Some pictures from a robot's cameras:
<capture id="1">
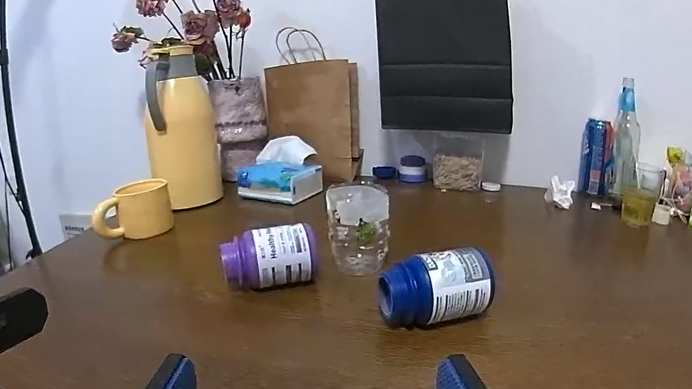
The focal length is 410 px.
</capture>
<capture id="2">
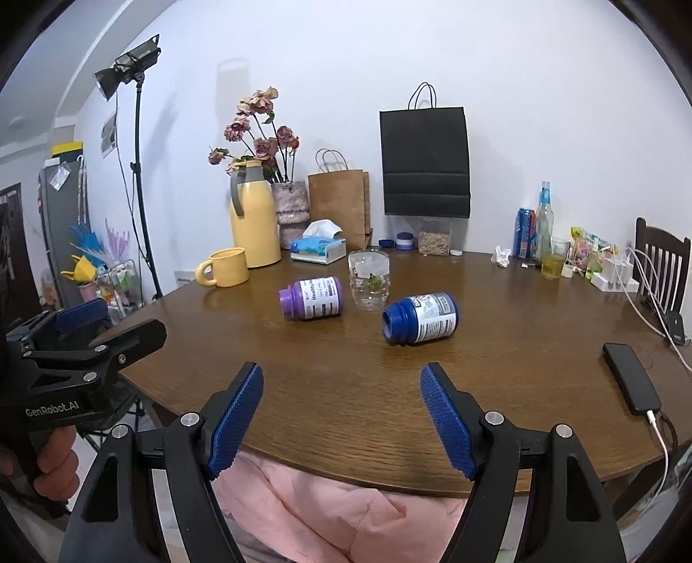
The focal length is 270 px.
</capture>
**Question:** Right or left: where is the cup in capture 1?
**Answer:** left

